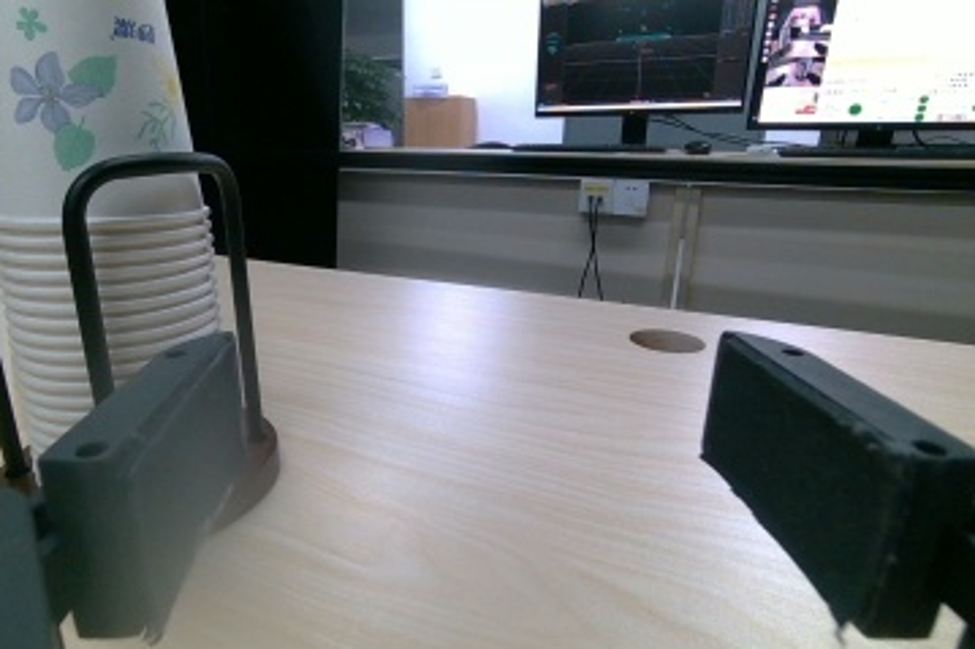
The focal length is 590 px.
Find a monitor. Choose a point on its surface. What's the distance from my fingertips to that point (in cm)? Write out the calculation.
Where the fingertips would meet: at (469, 359), depth: about 11.2 cm
Monitor: at (642, 58), depth: about 164.4 cm
Ahead = object depth - fingertip depth = 164.4 - 11.2 = 153.2 cm
Right of the fingertips: about 60.6 cm
Down from the fingertips: about -75.3 cm
Straight-line distance = sqrt(ahead^2 + right^2 + down^2) = sqrt(153.2^2 + 60.6^2 + (-75.3)^2) = 181.1 cm
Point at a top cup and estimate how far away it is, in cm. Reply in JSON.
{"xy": [77, 58], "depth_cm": 17.5}
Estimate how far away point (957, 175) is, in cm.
113.9
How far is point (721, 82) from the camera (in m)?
1.58
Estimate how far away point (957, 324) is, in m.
1.23
